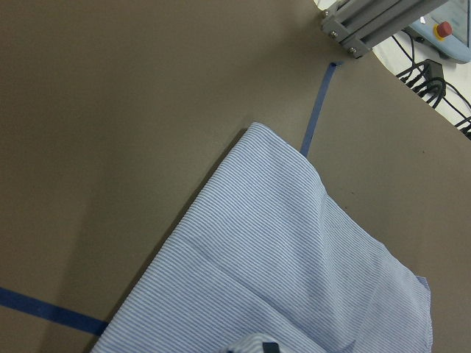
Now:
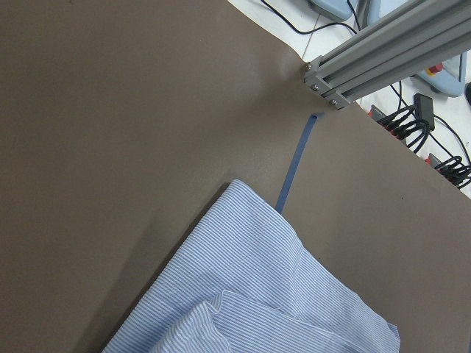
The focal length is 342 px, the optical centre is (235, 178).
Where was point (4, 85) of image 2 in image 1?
[12, 13]
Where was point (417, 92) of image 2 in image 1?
[427, 58]
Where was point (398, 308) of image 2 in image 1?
[425, 263]
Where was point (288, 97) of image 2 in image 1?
[305, 43]
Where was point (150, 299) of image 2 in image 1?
[175, 242]
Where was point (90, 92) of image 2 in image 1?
[102, 25]
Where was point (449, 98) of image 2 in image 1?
[457, 65]
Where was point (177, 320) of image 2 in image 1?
[203, 266]
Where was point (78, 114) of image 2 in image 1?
[90, 47]
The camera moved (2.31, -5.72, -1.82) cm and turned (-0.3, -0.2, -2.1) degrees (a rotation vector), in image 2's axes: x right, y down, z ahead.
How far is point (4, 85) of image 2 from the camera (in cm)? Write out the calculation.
Match in image 1: (12, 13)
Lens distortion: small
Corrected for the turn = (12, 13) rotated by (0.3, 0.2, 2.1) degrees = (19, 3)
Parallax in y = 3 - 85 = -82 px
Pixels from centre = 3 - 178 = -175 px
Depth = (focal length · move down - pixels from centre · move ahead) / parallax = (342 · (-5.72) - (-175) · (-1.82)) / (-82) = (-1956.24 - 318.5) / (-82) = -2274.74 / (-82) = 27.7 cm
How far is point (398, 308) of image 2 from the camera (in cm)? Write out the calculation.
Match in image 1: (425, 263)
Lens distortion: small
Corrected for the turn = (425, 263) rotated by (0.3, 0.2, 2.1) degrees = (423, 268)
Parallax in y = 268 - 308 = -40 px
Pixels from centre = 268 - 178 = 90 px
Depth = (focal length · move down - pixels from centre · move ahead) / parallax = (342 · (-5.72) - 90 · (-1.82)) / (-40) = (-1956.24 - (-163.8)) / (-40) = -1792.44 / (-40) = 44.8 cm
